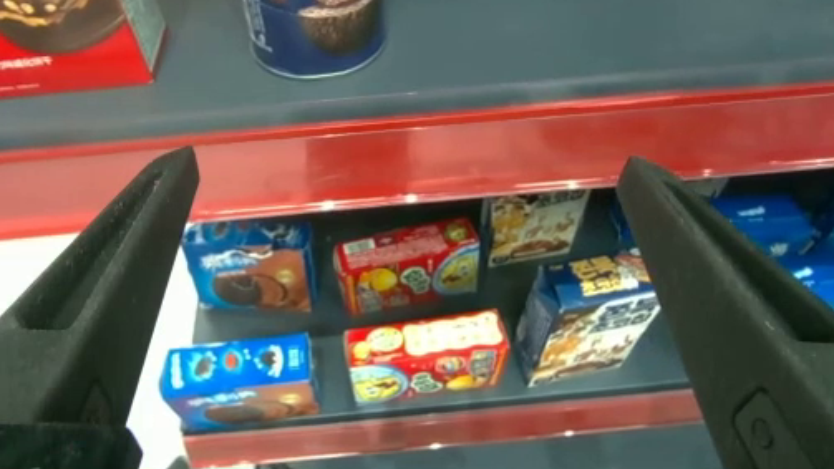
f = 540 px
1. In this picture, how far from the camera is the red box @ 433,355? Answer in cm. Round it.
44 cm
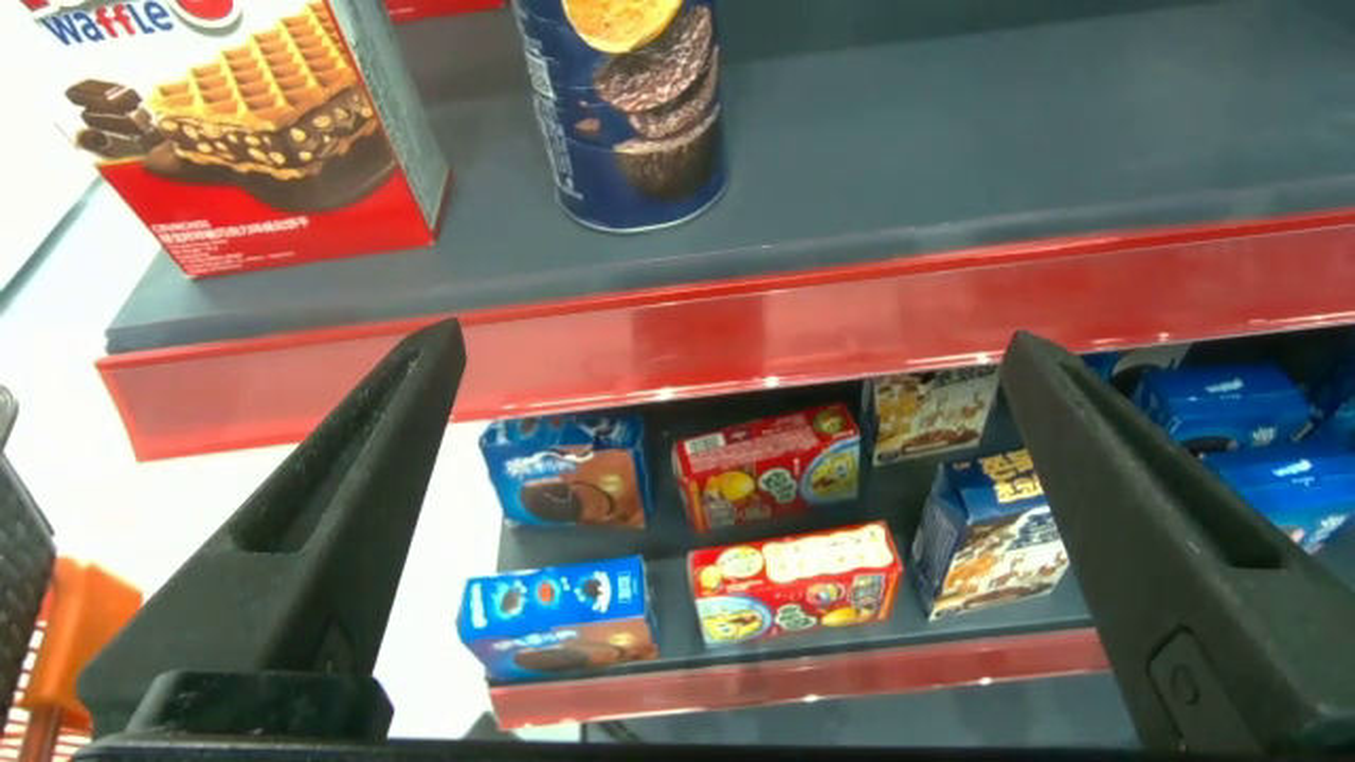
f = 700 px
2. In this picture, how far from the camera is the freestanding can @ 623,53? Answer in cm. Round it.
18 cm
